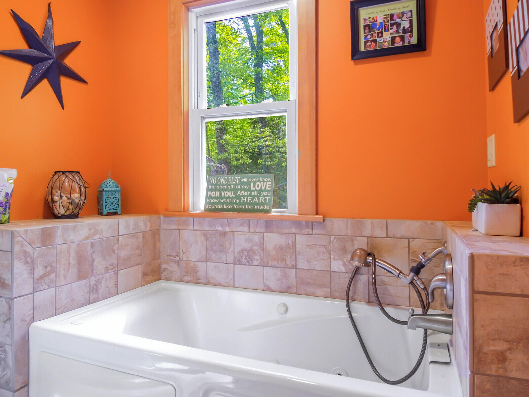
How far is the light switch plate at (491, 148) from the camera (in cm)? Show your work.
Endpoints: (491, 135), (491, 167)
Actual size ≈ 12.2 cm
Size in pixels = 167 - 135 = 32 px
Focal length ≈ 340 px
Depth = focal length * actual size / size in pixels = 340 * 12.2 / 32 = 129.6 cm
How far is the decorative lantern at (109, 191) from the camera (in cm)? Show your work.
Endpoints: (109, 173), (109, 212)
Actual size ≈ 22.6 cm
Size in pixels = 212 - 173 = 39 px
Depth = focal length * actual size / size in pixels = 340 * 22.6 / 39 = 197.0 cm
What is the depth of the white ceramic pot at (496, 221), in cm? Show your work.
Endpoints: (472, 217), (521, 219)
Actual size ≈ 13.9 cm
Size in pixels = sqrt((521 - 472)^2 + (219 - 217)^2) = 49 px
Depth = focal length * actual size / size in pixels = 340 * 13.9 / 49 = 96.4 cm
